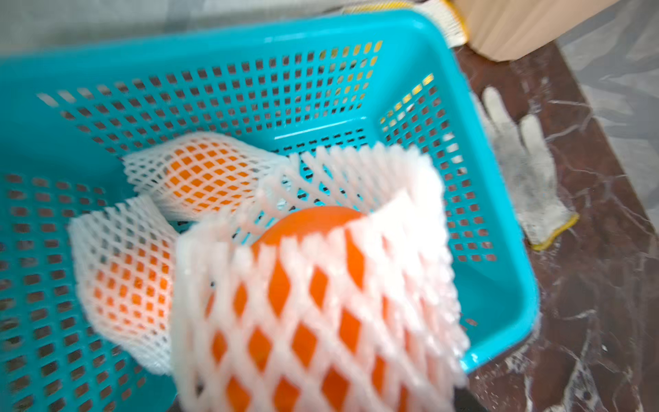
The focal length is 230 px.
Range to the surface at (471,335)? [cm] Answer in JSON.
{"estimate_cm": 17.6}
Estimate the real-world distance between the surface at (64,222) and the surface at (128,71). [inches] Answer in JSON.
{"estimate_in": 4.6}
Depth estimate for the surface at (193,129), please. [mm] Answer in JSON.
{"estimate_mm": 208}
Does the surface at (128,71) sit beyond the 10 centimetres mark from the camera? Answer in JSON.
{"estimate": true}
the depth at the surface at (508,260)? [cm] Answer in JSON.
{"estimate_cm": 18.7}
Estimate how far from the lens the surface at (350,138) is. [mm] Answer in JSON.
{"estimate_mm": 278}
